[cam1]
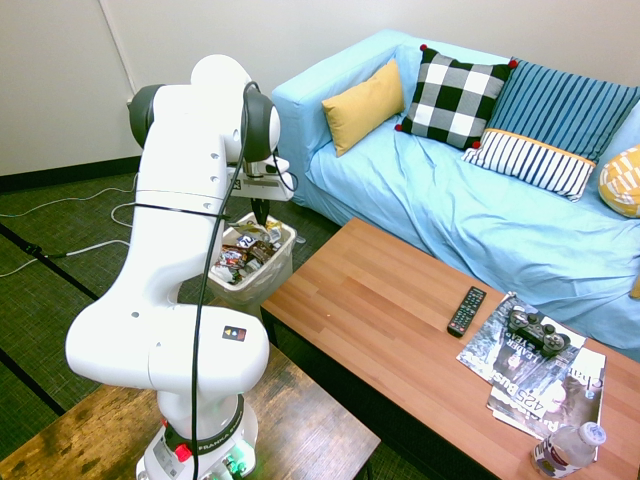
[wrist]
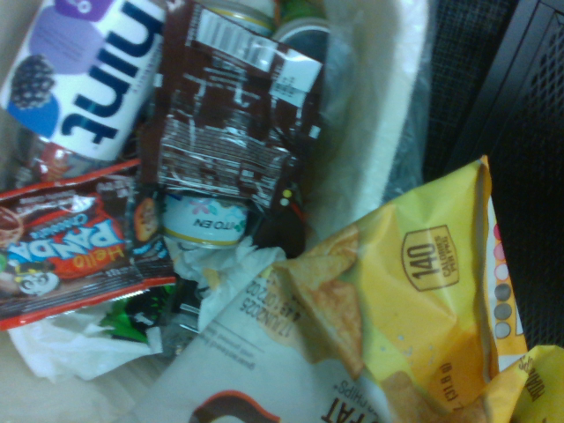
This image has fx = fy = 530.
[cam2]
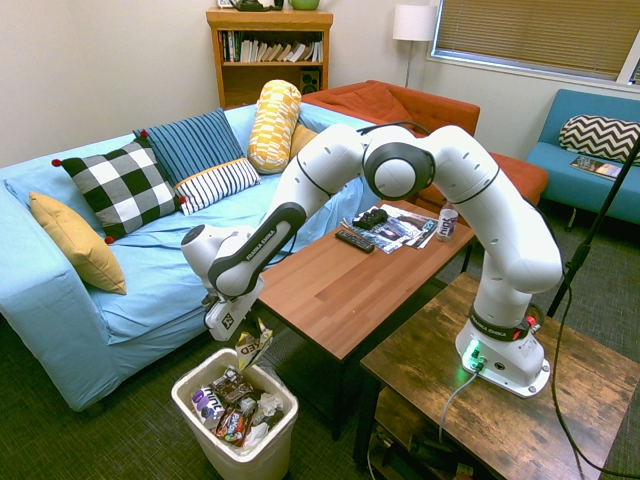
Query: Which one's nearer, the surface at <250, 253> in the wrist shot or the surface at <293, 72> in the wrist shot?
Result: surface at <293, 72> in the wrist shot
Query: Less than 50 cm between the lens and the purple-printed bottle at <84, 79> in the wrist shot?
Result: yes
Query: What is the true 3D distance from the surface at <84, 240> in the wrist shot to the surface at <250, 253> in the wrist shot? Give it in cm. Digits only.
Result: 10.4
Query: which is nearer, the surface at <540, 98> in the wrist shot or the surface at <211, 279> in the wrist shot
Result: surface at <211, 279> in the wrist shot
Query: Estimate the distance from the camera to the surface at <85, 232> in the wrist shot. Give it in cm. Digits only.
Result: 32.0
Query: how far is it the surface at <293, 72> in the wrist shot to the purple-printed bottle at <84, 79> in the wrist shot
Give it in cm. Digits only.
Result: 11.4
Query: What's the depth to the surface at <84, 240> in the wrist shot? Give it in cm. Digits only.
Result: 32.3
